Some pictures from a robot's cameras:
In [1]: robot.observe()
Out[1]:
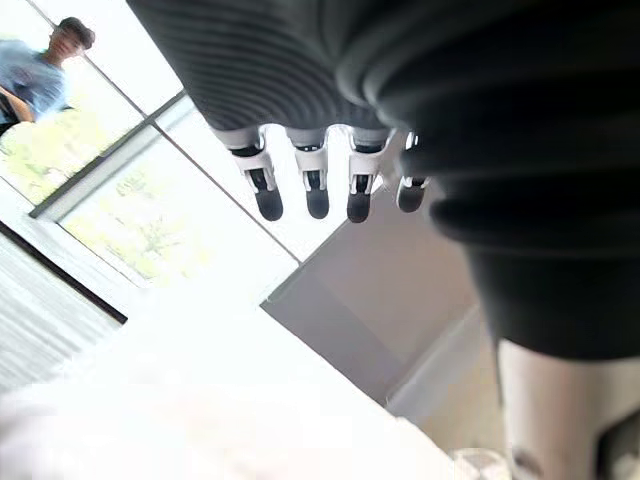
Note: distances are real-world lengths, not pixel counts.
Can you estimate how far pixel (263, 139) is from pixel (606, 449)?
131 mm
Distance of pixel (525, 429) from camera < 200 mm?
Yes
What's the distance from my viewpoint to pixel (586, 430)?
66 mm
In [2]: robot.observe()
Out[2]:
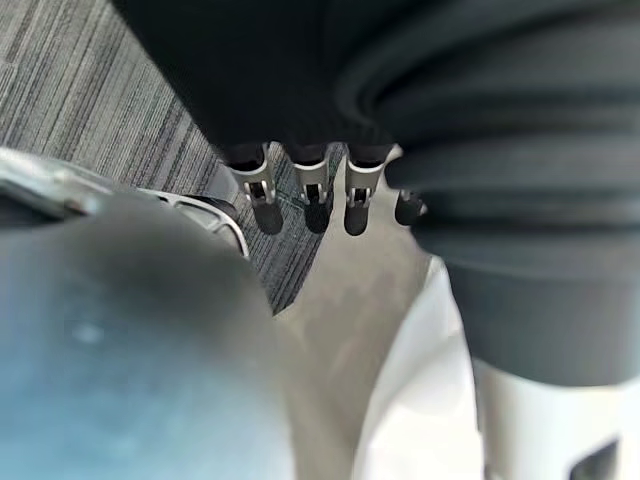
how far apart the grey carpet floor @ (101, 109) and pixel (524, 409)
684 mm
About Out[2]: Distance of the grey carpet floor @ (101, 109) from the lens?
520 mm
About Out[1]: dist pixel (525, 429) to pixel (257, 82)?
109 mm
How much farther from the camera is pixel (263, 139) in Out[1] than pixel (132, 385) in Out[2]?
44 mm
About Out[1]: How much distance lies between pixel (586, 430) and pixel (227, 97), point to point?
117 mm
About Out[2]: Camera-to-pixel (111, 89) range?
520 mm
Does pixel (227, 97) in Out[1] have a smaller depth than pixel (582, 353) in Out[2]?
No
